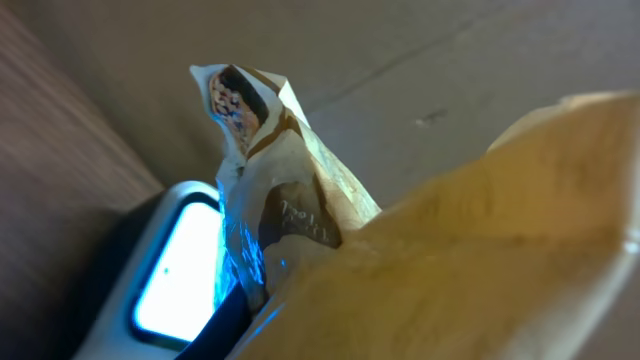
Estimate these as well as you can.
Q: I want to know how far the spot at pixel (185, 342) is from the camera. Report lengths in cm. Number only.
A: 17.2
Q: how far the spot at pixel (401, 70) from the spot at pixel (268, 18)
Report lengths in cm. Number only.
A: 9.6
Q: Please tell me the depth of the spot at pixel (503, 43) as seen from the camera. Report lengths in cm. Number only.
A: 19.7
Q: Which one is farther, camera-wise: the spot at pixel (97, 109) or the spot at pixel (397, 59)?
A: spot at pixel (97, 109)
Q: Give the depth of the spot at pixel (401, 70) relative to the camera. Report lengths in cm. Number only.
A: 21.6
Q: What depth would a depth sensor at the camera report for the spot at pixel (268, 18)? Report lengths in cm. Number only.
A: 21.9
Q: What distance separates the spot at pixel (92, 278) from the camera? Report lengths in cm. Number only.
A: 19.1
